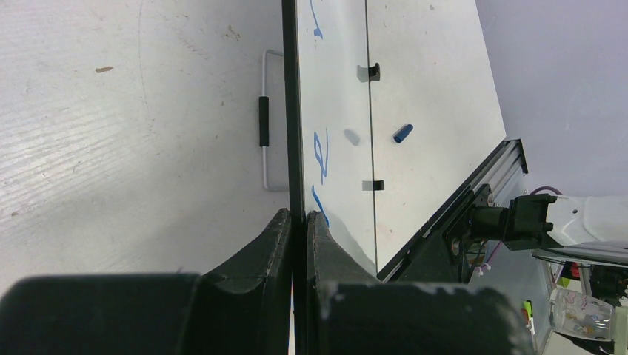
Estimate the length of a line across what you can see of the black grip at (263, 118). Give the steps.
True size ≈ 5.3 cm
Opposite edges: (263, 96), (264, 145)
Size in the image = √((264 − 263)² + (145 − 96)²) = 49 px
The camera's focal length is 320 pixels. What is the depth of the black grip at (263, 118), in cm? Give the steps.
Depth = focal length × true size / size in the image = 320 × 5.3 / 49 = 34.6 cm
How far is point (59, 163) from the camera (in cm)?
23.4
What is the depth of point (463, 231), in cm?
59.3
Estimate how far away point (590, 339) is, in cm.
80.6
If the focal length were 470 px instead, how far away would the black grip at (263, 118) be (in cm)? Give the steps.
Depth = focal length × true size / size in the image = 470 × 5.3 / 49 = 50.8 cm
